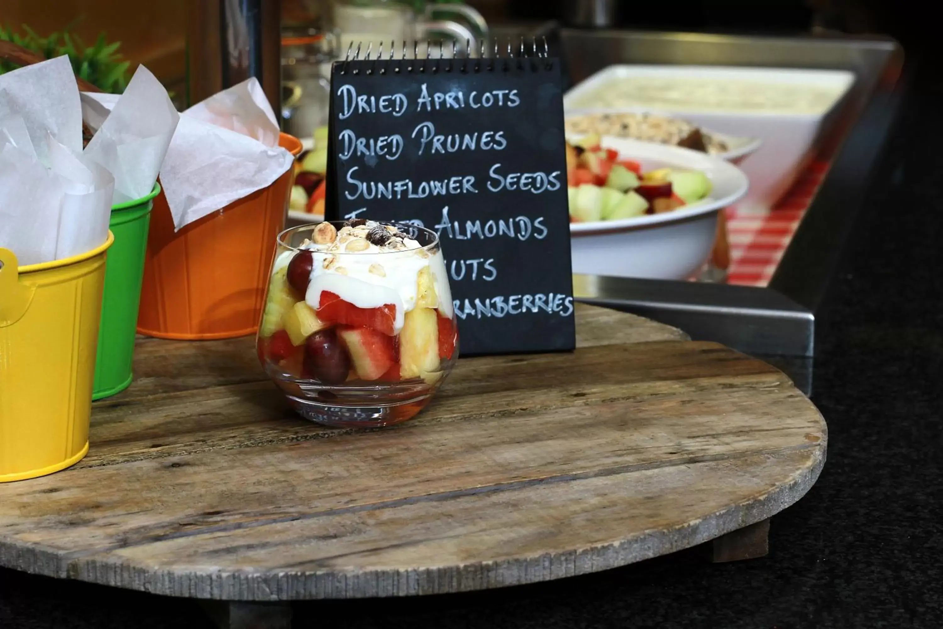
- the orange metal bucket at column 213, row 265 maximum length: 0.136 m
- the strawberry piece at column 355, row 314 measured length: 0.036 m
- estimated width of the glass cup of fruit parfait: 0.093 m
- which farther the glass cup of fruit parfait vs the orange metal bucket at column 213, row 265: the orange metal bucket
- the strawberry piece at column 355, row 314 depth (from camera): 0.855 m
